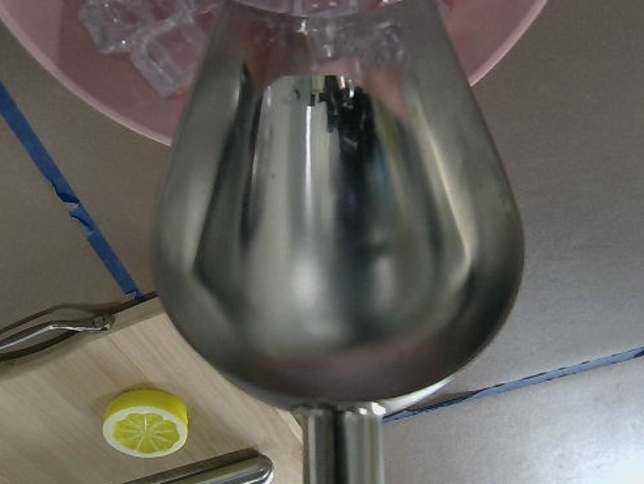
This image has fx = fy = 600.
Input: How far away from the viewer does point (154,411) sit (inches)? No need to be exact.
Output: 16 in.
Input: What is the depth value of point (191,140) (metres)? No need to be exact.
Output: 0.13 m.
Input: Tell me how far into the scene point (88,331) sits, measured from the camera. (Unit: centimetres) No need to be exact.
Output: 39 cm.
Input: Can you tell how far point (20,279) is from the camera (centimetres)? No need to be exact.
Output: 37 cm.
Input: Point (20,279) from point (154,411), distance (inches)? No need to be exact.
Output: 5 in.
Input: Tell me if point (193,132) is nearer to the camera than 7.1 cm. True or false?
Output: False.
